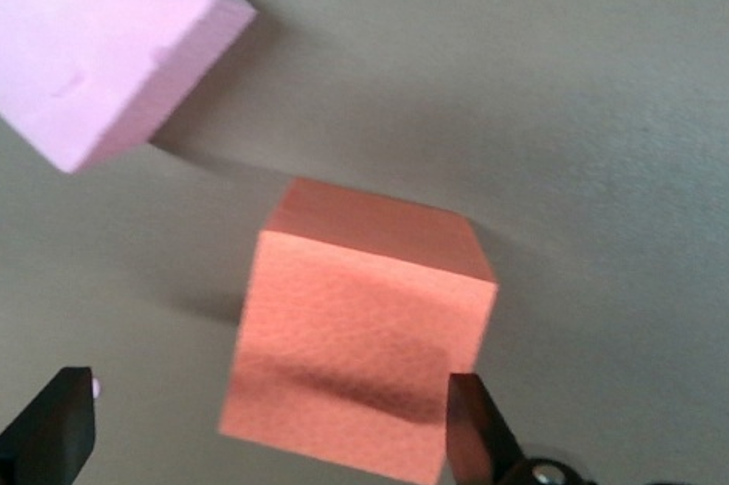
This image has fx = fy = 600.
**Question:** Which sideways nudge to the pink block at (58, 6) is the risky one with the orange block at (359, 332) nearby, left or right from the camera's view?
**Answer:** Right.

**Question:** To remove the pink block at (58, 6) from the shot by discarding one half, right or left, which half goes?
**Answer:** Left.

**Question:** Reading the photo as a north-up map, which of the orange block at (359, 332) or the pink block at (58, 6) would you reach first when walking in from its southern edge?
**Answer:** The orange block.

